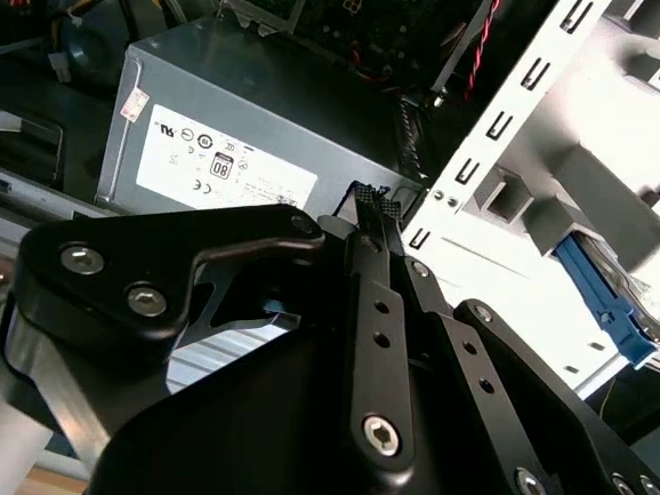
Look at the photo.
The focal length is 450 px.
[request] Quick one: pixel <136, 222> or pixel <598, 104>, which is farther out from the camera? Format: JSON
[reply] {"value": "pixel <598, 104>"}
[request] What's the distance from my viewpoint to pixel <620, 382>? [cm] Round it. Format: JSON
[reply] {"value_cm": 160}
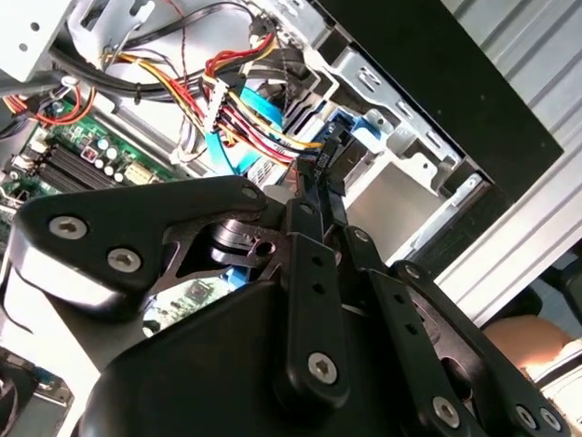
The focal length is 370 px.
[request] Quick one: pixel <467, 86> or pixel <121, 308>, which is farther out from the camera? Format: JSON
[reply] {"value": "pixel <467, 86>"}
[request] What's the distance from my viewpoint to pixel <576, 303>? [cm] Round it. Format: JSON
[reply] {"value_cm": 65}
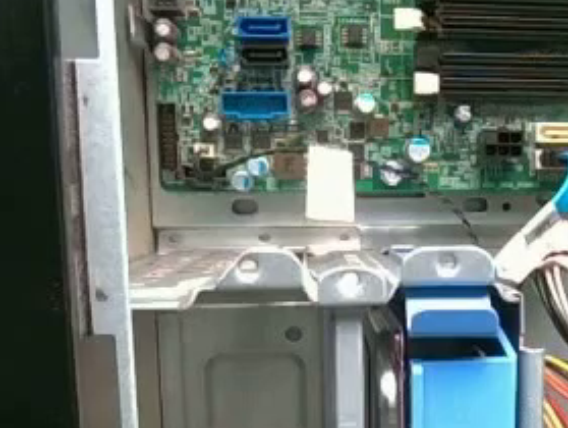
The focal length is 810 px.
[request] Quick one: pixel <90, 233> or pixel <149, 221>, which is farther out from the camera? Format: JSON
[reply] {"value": "pixel <149, 221>"}
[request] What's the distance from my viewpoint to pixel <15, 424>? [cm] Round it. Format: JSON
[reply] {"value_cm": 13}
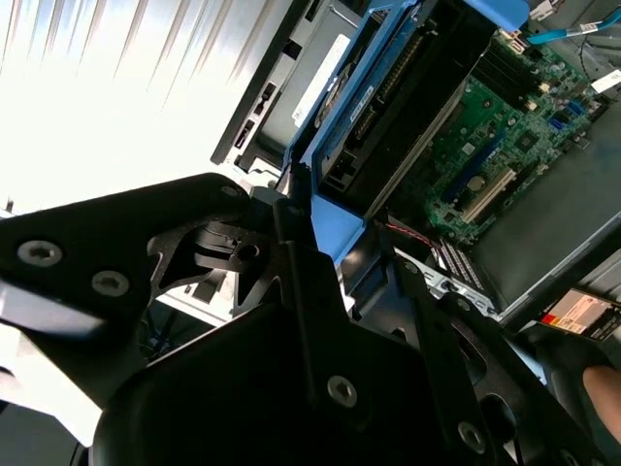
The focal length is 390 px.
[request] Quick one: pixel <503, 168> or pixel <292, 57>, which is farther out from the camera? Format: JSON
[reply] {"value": "pixel <503, 168>"}
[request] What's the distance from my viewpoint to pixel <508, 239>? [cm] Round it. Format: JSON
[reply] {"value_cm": 47}
